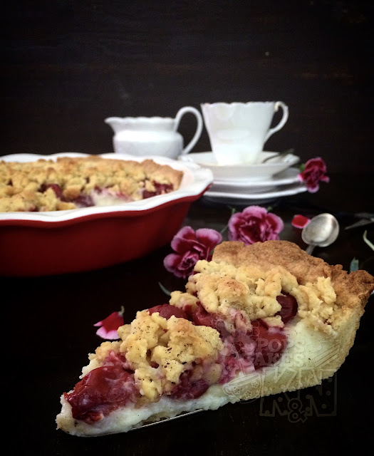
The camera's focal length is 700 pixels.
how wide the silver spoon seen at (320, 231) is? About 29 millimeters.
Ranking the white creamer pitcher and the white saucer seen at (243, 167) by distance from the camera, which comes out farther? The white creamer pitcher.
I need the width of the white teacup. About 96 millimeters.
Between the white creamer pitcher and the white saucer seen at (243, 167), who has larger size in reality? The white saucer.
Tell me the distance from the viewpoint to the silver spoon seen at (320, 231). About 657 millimeters.
